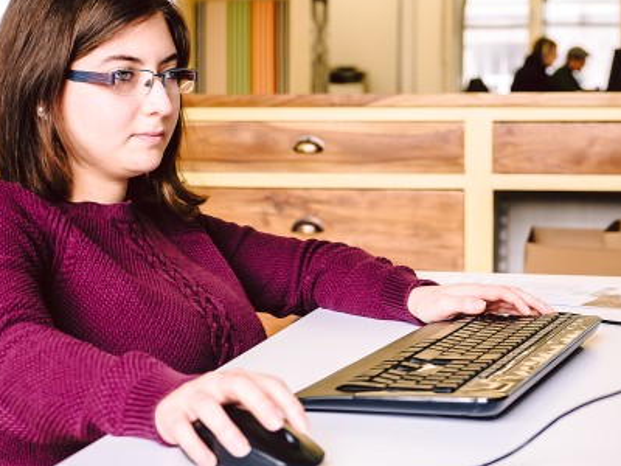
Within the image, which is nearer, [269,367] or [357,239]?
[269,367]

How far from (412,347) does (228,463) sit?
0.41 metres

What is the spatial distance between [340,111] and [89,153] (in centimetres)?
167

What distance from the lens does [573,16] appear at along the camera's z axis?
10.8m

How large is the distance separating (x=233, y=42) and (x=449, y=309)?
3.96 m

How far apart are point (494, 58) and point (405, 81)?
88 cm

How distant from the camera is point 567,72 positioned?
5174 millimetres

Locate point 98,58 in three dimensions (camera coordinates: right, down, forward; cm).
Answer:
(-24, -19, 132)

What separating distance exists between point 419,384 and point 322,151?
6.66 feet

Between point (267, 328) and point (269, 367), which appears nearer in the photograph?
point (269, 367)

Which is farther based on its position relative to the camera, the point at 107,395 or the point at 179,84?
the point at 179,84

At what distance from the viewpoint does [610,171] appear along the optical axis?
2.94 metres

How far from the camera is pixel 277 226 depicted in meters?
3.06

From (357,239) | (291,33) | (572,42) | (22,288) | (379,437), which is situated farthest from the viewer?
(572,42)

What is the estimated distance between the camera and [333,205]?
3020 mm

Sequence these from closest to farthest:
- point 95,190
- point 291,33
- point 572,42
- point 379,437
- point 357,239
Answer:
point 379,437 < point 95,190 < point 357,239 < point 291,33 < point 572,42

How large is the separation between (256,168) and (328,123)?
215mm

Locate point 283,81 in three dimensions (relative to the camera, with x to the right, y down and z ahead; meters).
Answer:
(-0.12, -0.65, 5.13)

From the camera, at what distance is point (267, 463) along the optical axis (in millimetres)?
794

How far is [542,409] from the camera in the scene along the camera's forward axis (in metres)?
1.04

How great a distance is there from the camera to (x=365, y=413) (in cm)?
99

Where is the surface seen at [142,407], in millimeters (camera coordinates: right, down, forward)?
(-127, 131, 903)

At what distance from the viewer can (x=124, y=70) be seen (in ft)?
4.34
